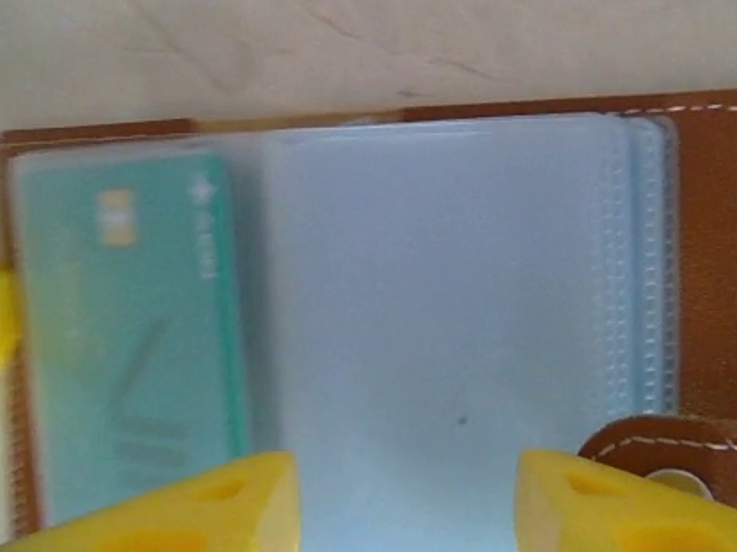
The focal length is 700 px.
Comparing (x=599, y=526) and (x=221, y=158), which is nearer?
(x=599, y=526)

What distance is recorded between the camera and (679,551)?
0.07 metres

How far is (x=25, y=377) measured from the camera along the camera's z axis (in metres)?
0.17

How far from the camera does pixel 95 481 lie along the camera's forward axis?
0.15m

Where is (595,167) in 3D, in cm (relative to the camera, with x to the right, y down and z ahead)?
(3.5, -1.7, 10.5)

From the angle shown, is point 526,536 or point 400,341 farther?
point 400,341

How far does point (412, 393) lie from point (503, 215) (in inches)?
1.29

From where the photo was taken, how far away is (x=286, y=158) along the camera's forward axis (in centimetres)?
12.0

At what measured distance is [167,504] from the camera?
0.08m

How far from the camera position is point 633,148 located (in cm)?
10.3

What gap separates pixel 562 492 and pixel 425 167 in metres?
0.06

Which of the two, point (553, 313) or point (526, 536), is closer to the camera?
point (526, 536)

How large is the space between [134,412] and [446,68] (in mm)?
89

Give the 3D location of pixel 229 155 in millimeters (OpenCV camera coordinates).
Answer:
(-25, -22, 128)

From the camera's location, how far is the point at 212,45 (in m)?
0.13

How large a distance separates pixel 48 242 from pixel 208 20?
0.182ft

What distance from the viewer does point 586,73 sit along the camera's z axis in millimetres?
106
